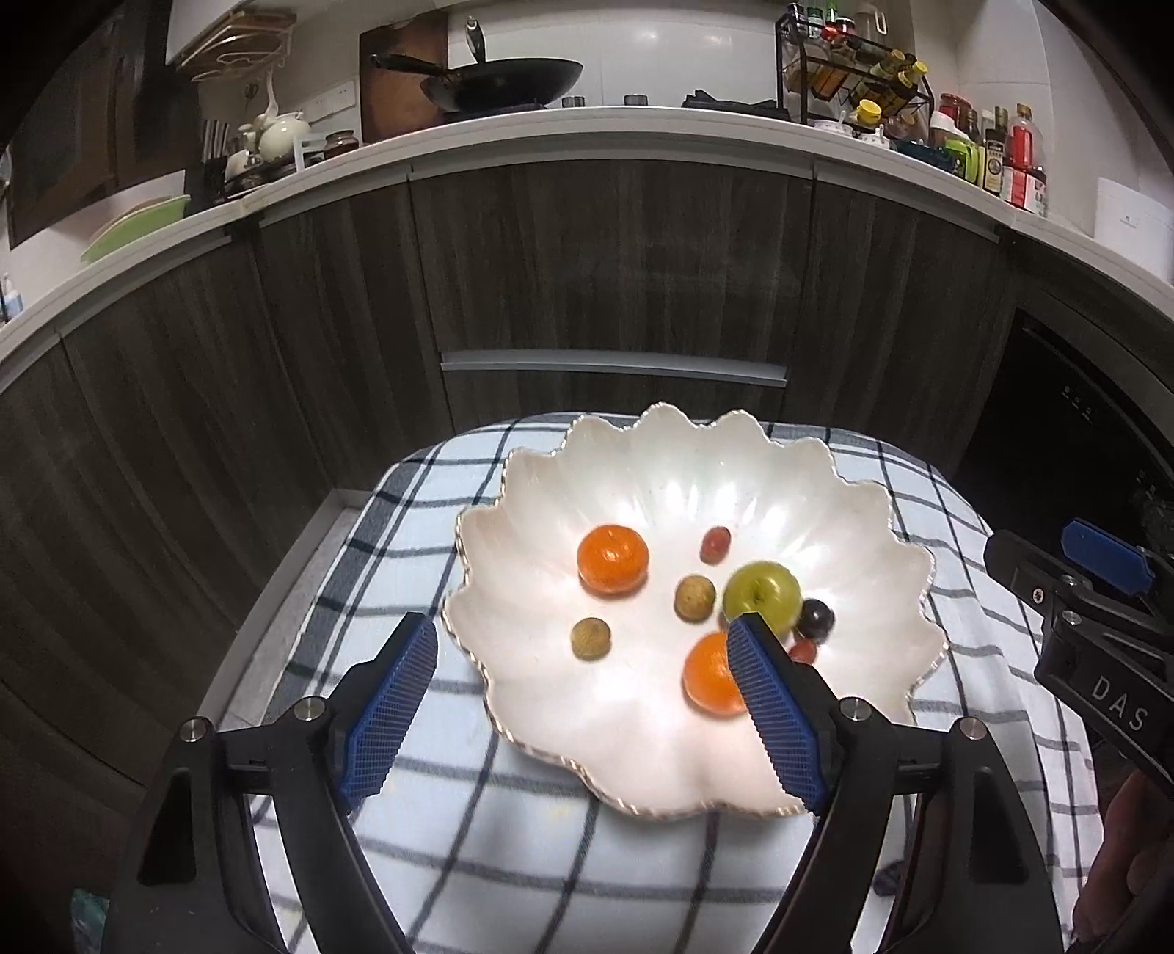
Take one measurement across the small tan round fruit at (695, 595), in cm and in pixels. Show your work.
Physical size ≈ 2.9 cm
Edges: (695, 574), (695, 621)
Size in pixels = 621 − 574 = 47 px
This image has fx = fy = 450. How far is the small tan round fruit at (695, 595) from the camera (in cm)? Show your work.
Distance from the camera = focal length × physical size / size in pixels = 450 × 2.9 / 47 = 27.8 cm
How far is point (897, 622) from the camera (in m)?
0.212
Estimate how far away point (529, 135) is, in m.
0.449
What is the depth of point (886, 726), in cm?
6.3
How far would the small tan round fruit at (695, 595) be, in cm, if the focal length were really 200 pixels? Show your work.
Distance from the camera = focal length × physical size / size in pixels = 200 × 2.9 / 47 = 12.3 cm
